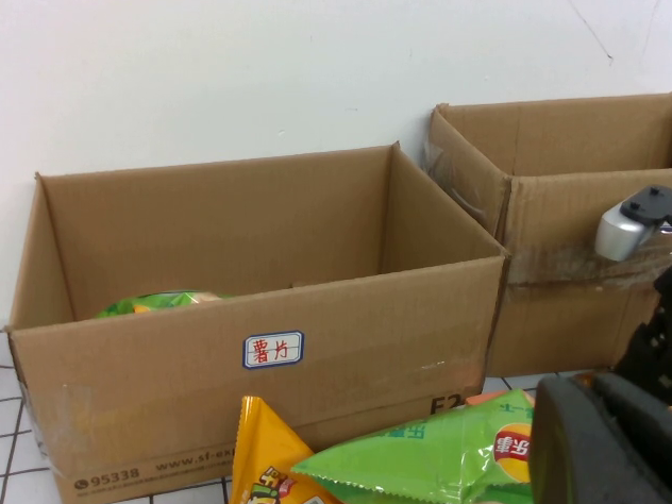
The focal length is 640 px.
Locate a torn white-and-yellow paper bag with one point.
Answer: not in view
How far is the spot at column 308, row 436 away from the green chip bag @ column 421, row 459 (inches)? Roughly is fine. Write numbers in words.
Answer: six inches
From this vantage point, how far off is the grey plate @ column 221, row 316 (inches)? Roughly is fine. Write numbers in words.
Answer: not in frame
